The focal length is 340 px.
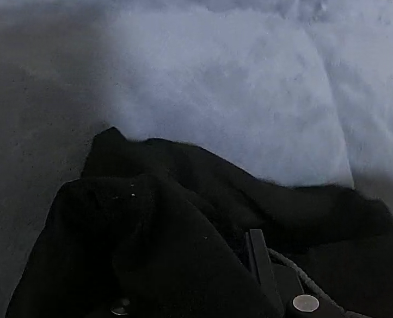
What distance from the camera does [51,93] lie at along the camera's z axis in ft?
0.36

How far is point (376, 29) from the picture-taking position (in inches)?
10.46

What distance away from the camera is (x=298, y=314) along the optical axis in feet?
0.24

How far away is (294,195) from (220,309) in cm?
11.2

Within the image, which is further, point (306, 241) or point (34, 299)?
point (306, 241)

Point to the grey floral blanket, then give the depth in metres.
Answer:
(17, 10), 0.104 metres

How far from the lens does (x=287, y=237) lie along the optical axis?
16.3 centimetres

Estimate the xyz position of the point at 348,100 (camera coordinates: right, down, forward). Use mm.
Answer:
(108, -41, 220)

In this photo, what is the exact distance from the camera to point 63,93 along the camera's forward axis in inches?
4.46

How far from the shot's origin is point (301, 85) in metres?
0.19

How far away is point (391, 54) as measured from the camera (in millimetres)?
280

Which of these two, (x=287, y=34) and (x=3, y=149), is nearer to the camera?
(x=3, y=149)

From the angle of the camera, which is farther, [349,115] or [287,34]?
[349,115]

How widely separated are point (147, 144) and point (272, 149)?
7.1 cm

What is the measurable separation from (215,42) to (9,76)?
9.5cm

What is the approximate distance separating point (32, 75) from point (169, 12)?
0.07 meters

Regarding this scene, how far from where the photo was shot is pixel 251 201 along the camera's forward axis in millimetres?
154

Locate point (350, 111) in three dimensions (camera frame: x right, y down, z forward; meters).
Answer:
(0.109, -0.034, 0.220)
